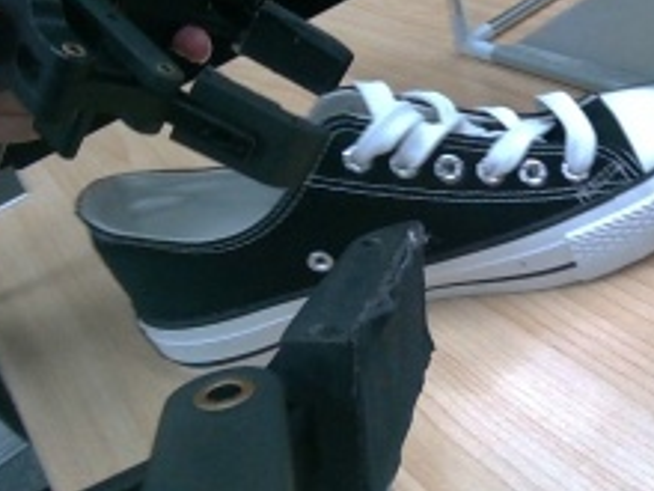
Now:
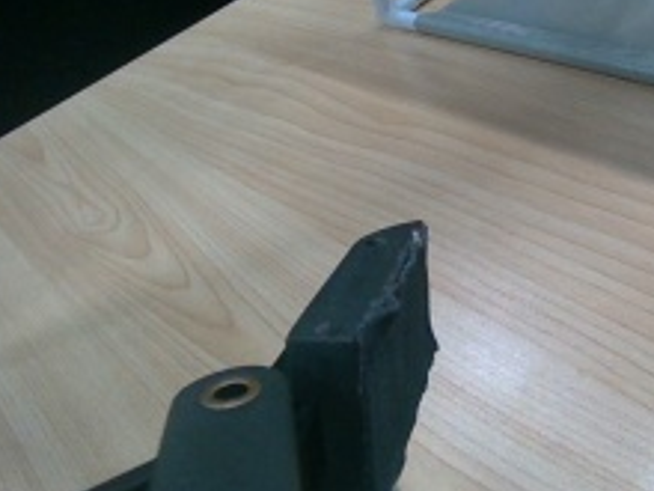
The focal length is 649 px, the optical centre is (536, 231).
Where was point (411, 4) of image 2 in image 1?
[487, 34]
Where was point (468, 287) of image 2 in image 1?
[543, 321]
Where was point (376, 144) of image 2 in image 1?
hidden
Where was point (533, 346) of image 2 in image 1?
[609, 387]
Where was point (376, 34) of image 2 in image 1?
[450, 61]
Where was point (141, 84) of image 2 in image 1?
hidden
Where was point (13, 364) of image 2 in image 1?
[97, 358]
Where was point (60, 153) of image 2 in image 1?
[143, 154]
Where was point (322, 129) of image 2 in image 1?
hidden
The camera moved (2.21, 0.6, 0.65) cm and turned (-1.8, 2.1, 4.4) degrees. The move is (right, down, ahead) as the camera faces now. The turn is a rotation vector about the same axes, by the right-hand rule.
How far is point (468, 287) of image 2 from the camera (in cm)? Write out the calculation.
Match in image 1: (543, 321)
Lens distortion: small
Without the rotation = (543, 321) rotated by (1.8, -2.1, -4.4) degrees = (525, 300)
Parallax in x = 525 - 468 = 57 px
Pixels from centre = 525 - 536 = -11 px
Depth = (focal length * move right - pixels from centre * move ahead) / parallax = (649 * 2.21 - (-11) * 0.65) / 57 = (1434.29 - (-7.15)) / 57 = 1441.44 / 57 = 25.3 cm
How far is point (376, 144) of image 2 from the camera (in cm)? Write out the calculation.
Match in image 1: hidden, so can't triangulate
Depth: about 32.5 cm
